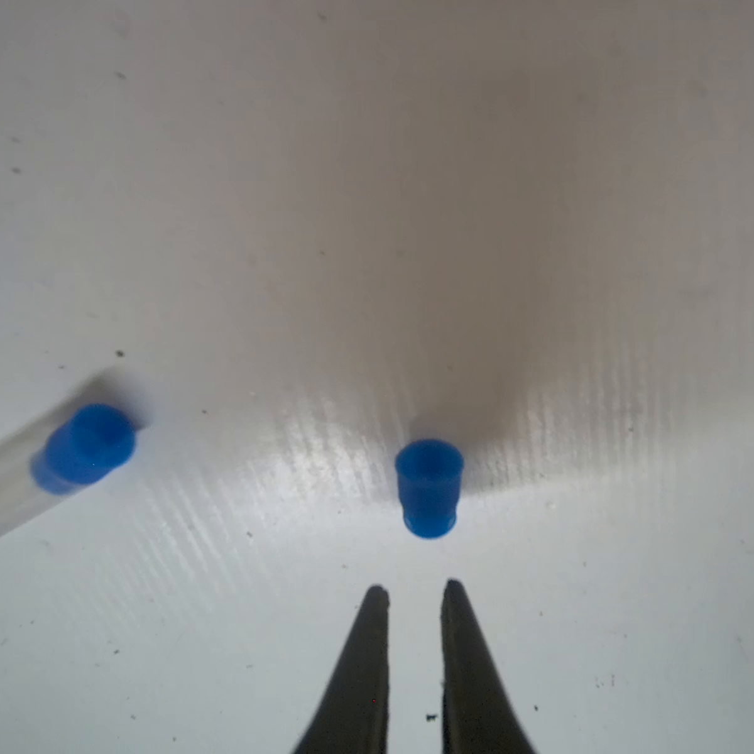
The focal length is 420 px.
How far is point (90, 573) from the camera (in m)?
0.13
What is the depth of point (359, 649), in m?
0.07
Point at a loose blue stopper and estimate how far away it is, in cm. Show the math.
Position in the image: (429, 486)
Edges: (429, 439), (429, 538)
Apparent size = 538 − 439 = 99 px
Actual size ≈ 2.6 cm
Distance = focal length × actual size ÷ apparent size = 420 × 2.6 ÷ 99 = 11.0 cm
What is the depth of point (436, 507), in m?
0.11
